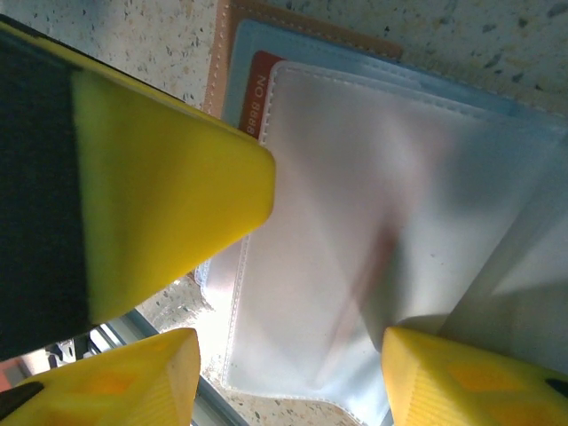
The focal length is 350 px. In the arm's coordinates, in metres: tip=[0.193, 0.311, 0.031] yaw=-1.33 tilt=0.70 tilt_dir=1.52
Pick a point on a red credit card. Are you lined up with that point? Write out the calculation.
Red credit card: pixel (263, 59)
Going straight down, the gripper lands at: (326, 317)
Error right in the picture ≈ -0.018 m
Error up in the picture ≈ 0.074 m
Picture right, in the arm's axes = (cos(yaw), sin(yaw)) = (cos(-1.33), sin(-1.33)) = (0.238, -0.971)
Picture up, in the arm's axes = (-sin(yaw), cos(yaw)) = (0.971, 0.238)
Move = error right · picture right + error up · picture up = -0.018 · (0.238, -0.971) + 0.074 · (0.971, 0.238) = (0.068, 0.035) m
New position = tip + move = (0.193, 0.311) + (0.068, 0.035) = (0.261, 0.346) m
Length of the move = √(0.068² + 0.035²) = 0.076 m
Lined up (within 0.02 m)? 0.076 ≥ 0.02, so no
